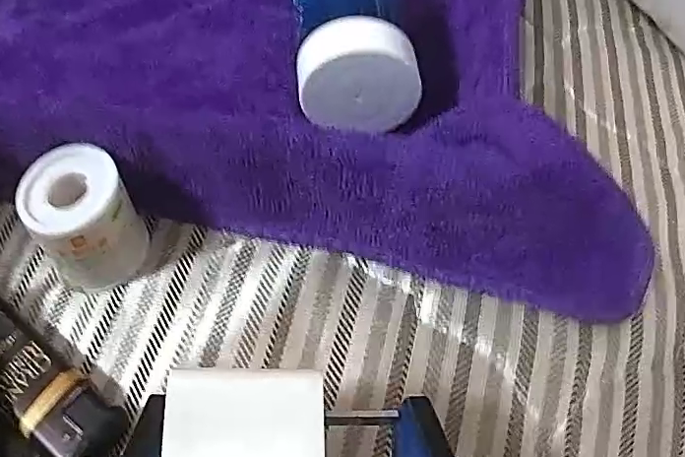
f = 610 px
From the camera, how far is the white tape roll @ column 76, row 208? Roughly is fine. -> roughly 14 cm
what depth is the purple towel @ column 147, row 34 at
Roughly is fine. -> roughly 22 cm
